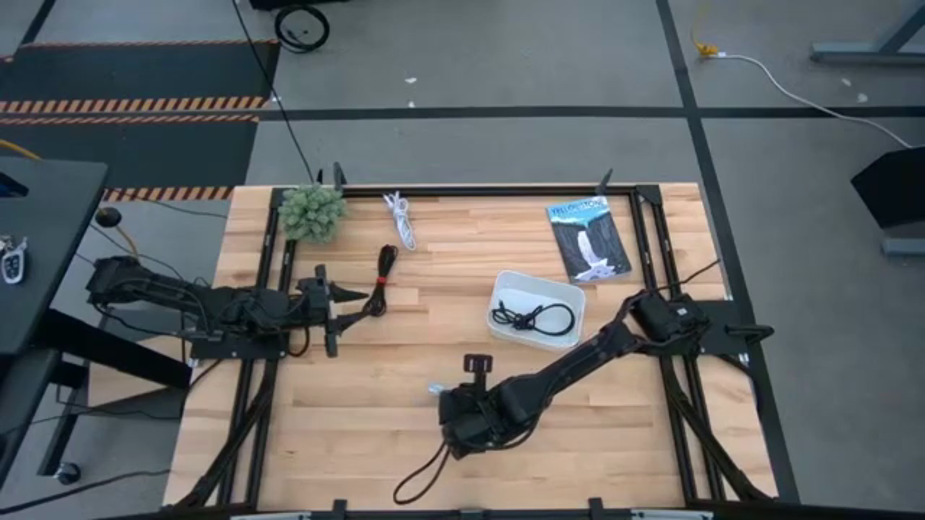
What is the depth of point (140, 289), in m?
0.814
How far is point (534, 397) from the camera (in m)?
0.686
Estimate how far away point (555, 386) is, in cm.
68.1
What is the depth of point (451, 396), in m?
0.805
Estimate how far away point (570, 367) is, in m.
0.678
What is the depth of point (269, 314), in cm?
78.4
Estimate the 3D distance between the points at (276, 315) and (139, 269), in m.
0.275
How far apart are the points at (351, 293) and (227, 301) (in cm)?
22.5
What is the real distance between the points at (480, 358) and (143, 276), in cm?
62.5
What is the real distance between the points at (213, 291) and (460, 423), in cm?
51.5
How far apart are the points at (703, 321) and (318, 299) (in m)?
0.723
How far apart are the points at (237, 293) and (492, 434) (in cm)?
52.7
